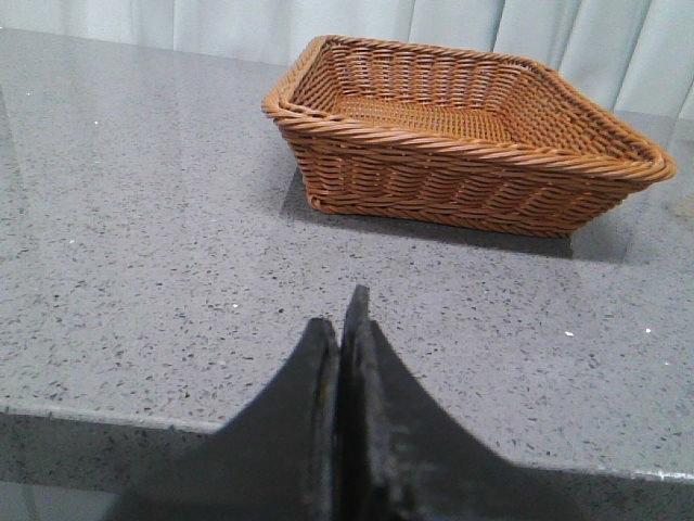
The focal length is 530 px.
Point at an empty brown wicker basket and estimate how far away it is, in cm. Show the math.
Pixel: (455, 141)
Endpoints: (267, 116), (673, 162)
Size in pixels = sqrt((673 - 267)^2 + (162 - 116)^2) = 409 px
True size ≈ 22.9 cm
Distance from the camera = focal length * true size / size in pixels = 530 * 22.9 / 409 = 29.7 cm
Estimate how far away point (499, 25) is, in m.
0.705
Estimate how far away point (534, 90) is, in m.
0.524
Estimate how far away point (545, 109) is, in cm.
47.6
